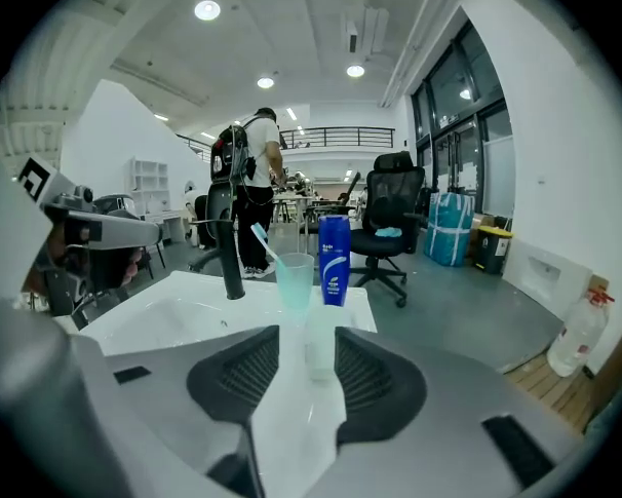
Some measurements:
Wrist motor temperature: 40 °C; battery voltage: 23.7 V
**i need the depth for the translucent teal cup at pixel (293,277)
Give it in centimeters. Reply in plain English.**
The translucent teal cup at pixel (293,277) sits 26.8 centimetres from the camera.

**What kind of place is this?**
It looks like a large indoor workspace with white walls and an upper level with a railing.

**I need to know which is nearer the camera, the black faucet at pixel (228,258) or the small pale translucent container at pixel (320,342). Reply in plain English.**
Of the black faucet at pixel (228,258) and the small pale translucent container at pixel (320,342), the shallower in depth is the small pale translucent container.

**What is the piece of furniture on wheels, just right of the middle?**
An office chair

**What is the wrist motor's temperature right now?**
The wrist motor is at 40 °C.

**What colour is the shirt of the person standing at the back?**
White

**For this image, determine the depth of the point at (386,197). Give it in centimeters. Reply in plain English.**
The point at (386,197) has a depth from the camera of 117.9 centimetres.

